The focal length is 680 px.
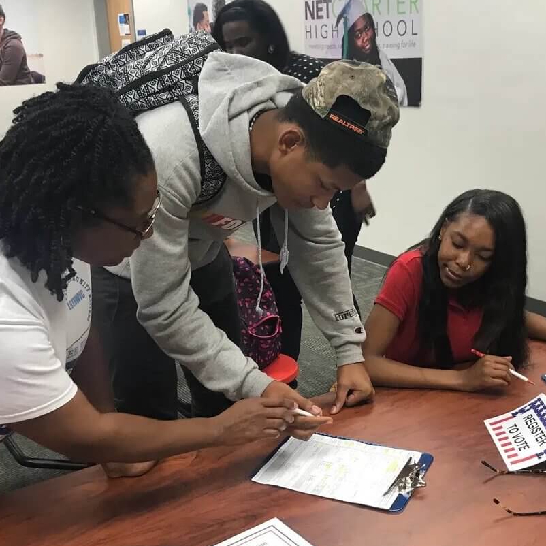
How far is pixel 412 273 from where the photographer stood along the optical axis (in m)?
1.74

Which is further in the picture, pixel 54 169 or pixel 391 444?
pixel 391 444

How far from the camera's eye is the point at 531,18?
322 centimetres

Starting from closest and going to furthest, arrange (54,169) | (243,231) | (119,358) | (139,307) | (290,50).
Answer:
(54,169) < (139,307) < (119,358) < (290,50) < (243,231)

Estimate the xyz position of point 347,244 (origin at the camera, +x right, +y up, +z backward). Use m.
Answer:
(0.28, 0.11, -2.60)

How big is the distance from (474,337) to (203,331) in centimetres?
82

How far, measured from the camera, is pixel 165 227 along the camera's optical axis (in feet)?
3.88

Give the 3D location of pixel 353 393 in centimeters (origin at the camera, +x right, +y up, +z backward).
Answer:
(17, -26, -145)

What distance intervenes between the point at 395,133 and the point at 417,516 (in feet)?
11.0

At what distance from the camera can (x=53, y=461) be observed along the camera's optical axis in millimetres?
2342

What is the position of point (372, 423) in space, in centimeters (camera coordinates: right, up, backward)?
(20, -30, -137)

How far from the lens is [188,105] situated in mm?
1208

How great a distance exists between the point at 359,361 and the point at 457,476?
0.41m

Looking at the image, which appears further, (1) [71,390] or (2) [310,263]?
(2) [310,263]

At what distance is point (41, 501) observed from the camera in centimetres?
111

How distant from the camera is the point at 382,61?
13.4ft

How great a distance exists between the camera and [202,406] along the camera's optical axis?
1691 millimetres

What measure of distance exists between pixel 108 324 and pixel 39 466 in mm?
1119

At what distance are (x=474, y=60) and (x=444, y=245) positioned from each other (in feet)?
7.19

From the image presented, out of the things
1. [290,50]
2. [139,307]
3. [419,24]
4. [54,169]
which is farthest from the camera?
[419,24]

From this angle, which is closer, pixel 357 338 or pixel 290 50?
pixel 357 338

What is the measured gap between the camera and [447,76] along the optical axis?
372 cm

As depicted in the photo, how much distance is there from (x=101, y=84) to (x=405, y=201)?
3135 millimetres
